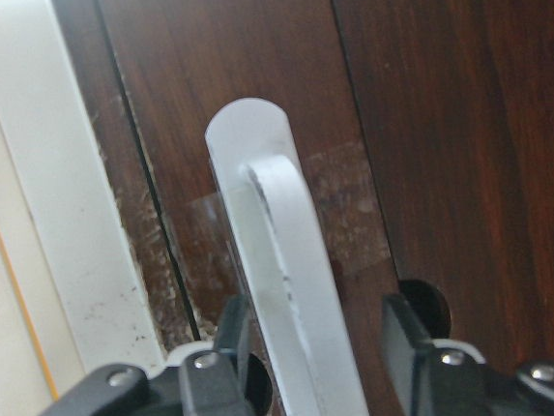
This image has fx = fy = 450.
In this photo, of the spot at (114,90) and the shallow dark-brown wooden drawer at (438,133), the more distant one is the shallow dark-brown wooden drawer at (438,133).
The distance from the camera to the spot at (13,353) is 15.8 centimetres.
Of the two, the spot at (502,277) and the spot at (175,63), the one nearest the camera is the spot at (175,63).
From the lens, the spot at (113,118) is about 15.2 centimetres away.
